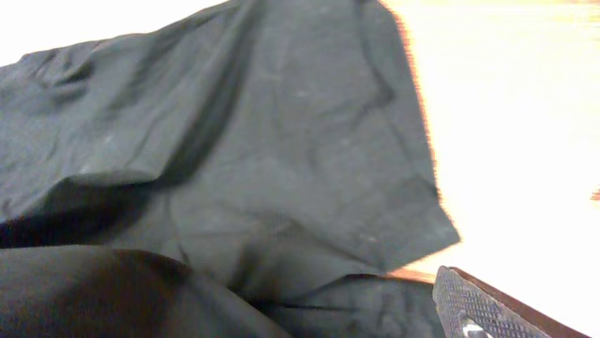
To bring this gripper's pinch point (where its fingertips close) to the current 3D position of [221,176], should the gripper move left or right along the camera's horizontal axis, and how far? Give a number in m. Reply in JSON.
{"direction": "left", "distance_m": 0.063}

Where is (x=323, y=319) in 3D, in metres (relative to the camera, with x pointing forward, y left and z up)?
(0.219, -0.019, -0.109)

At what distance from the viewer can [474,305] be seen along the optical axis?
7.5 centimetres

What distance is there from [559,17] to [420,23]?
9.4 centimetres

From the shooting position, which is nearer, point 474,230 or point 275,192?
point 474,230

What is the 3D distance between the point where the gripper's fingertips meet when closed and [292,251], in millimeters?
137

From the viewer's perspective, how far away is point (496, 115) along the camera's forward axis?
21.6 cm

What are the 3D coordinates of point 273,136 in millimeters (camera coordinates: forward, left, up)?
(251, 20, 26)

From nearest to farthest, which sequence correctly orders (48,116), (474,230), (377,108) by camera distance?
(474,230) → (377,108) → (48,116)

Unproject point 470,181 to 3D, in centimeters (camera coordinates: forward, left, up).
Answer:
(21.2, -12.1, -1.0)

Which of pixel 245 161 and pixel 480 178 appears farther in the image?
pixel 245 161

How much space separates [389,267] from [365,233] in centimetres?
2.8

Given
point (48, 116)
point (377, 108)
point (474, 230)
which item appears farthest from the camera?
point (48, 116)

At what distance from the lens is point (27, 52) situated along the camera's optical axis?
1.102 feet

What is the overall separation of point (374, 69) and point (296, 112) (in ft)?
0.231

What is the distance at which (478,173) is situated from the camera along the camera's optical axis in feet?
0.694

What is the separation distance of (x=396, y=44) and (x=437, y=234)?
14.9 centimetres

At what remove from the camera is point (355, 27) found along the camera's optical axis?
9.92 inches

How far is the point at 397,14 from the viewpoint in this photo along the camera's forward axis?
0.246 metres

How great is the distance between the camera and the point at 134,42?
29.4 cm

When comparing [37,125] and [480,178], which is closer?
[480,178]

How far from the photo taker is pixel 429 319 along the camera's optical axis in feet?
0.660

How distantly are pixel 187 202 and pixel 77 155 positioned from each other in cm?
13.0

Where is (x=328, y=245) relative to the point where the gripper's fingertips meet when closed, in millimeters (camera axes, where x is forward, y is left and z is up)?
(131, -24, -23)

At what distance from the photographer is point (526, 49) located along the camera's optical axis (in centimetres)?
21.9

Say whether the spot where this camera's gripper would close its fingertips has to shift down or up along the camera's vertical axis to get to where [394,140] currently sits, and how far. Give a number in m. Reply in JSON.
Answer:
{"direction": "up", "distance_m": 0.056}

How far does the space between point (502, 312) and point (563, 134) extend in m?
0.201
